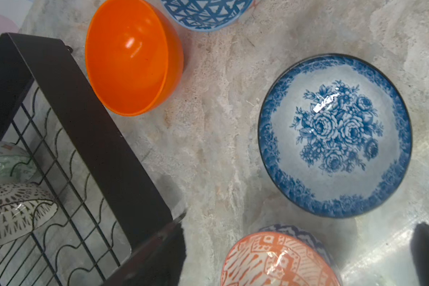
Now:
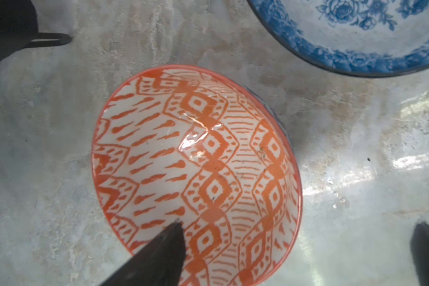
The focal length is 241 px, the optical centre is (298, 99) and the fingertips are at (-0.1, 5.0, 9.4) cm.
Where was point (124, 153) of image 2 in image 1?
out of view
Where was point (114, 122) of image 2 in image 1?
[229, 270]
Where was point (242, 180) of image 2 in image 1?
[309, 282]
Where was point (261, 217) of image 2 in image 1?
out of view
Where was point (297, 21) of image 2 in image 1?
[310, 186]
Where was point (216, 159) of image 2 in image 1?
[288, 271]
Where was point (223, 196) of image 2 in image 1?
out of view
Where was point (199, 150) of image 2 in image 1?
[277, 268]
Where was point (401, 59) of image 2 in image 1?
[367, 201]
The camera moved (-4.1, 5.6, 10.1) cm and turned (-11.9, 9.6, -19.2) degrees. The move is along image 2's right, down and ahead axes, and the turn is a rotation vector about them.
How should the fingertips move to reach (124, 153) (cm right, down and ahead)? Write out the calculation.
Match in image 1: out of view, so can't triangulate
Estimated depth: about 14.2 cm
Right of the camera: about -10.2 cm
Down from the camera: about 2.9 cm
From the fingertips = (right, down, depth) - fingertips = (-10.2, 2.9, 14.2) - (-0.1, 5.0, 9.4) = (-10.1, -2.1, 4.8) cm
If I closed now, would that point be between the fingertips? no
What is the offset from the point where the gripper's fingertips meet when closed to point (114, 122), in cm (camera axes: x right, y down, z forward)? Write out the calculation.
Match in image 1: (229, 270)
Lens distortion: small, but non-square pixels can throw off triangulation
Estimated depth: about 12.9 cm
Right of the camera = (x - centre x) * depth / focal length = (114 - 298) * 12.9 / 241 = -9.8 cm
Down from the camera = (y - centre y) * depth / focal length = (122 - 99) * 12.9 / 241 = 1.2 cm
From the fingertips = (right, down, depth) - fingertips = (-9.8, 1.2, 12.9) - (-0.1, 5.0, 9.4) = (-9.7, -3.8, 3.5) cm
If I closed now, would that point be between the fingertips? no
